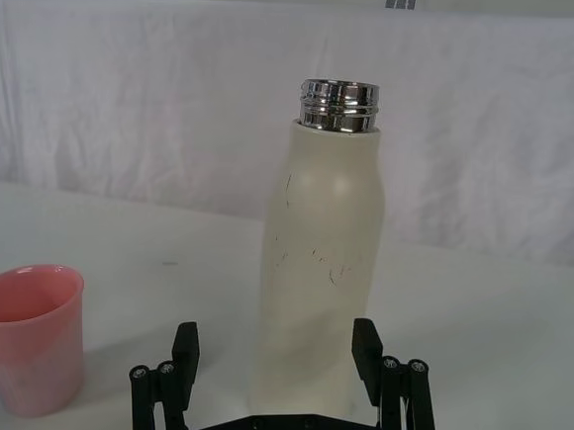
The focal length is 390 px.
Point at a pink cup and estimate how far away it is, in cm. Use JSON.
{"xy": [32, 328], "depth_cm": 23.1}
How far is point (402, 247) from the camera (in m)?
0.543
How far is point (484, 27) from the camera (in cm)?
50.3
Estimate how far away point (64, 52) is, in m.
0.628
